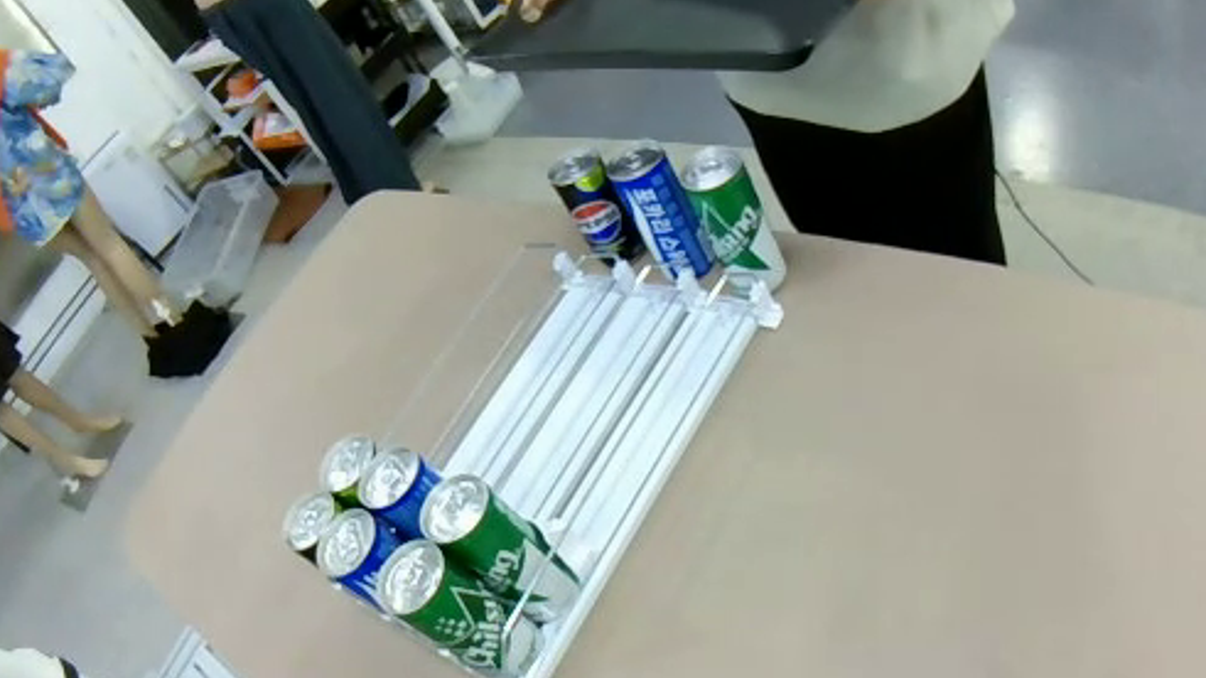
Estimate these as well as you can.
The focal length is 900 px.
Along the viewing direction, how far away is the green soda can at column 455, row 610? 21.9 in
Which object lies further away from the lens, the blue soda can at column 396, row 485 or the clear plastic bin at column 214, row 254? The clear plastic bin
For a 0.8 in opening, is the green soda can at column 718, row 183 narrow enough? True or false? False
